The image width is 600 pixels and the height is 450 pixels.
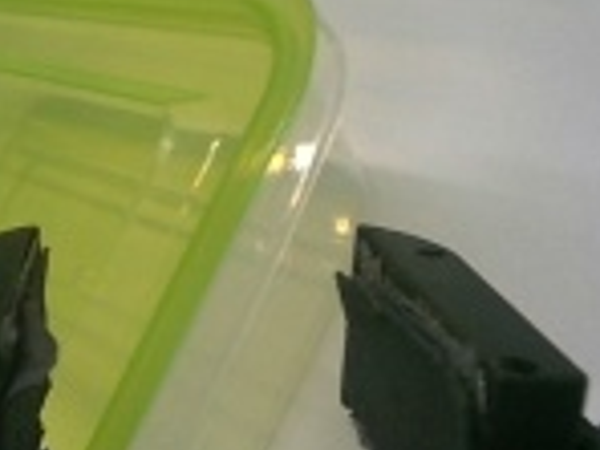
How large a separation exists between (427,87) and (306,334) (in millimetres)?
54

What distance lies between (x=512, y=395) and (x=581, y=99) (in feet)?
0.324

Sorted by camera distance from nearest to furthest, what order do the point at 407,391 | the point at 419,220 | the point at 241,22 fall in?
the point at 407,391
the point at 241,22
the point at 419,220

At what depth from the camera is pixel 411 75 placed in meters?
0.183

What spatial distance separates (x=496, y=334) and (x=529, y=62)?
10.0 cm

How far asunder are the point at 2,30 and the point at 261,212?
0.333ft

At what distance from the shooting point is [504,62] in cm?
17.3

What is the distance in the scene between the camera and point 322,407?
163 millimetres

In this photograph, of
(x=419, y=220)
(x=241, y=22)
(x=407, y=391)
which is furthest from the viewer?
(x=419, y=220)

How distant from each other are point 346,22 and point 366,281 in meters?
0.104

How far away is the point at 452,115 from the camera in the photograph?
0.572ft

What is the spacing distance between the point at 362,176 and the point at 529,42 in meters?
0.038

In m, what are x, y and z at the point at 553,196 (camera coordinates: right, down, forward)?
(0.041, -0.005, 0.158)

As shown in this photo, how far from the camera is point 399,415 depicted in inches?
3.70

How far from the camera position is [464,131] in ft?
0.564

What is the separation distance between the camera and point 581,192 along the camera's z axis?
0.156 m

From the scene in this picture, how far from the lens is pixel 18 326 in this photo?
0.086m

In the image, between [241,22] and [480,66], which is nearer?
[241,22]

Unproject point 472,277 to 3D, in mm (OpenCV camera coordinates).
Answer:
(17, 5, 96)

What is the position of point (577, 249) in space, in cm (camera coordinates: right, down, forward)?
(4.3, 0.4, 15.3)

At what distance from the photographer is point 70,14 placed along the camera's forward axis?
0.175m
